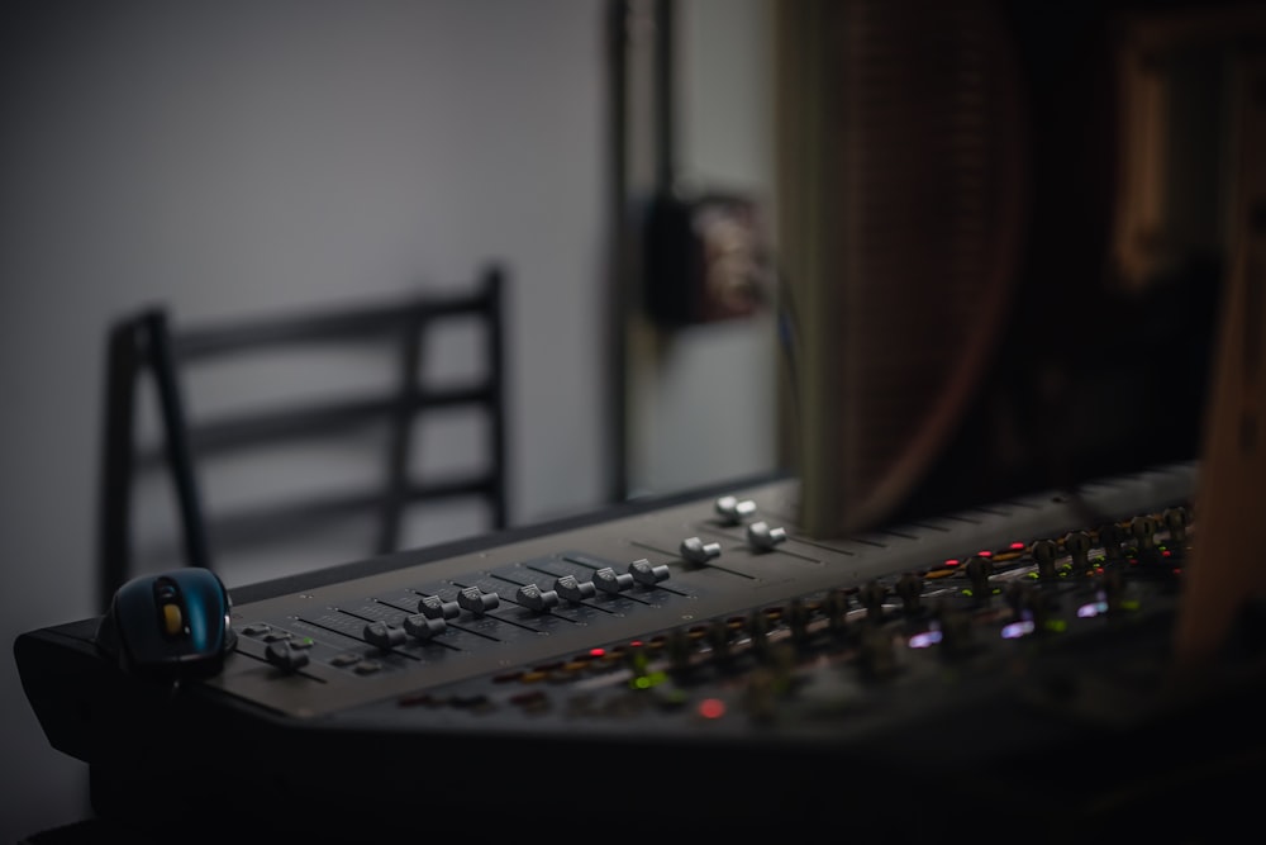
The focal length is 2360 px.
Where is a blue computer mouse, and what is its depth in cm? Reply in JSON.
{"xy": [170, 622], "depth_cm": 134.0}
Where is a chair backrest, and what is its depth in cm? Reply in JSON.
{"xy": [303, 432], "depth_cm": 225.3}
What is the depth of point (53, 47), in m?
2.008
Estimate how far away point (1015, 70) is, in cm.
123.2
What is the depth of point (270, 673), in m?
1.338
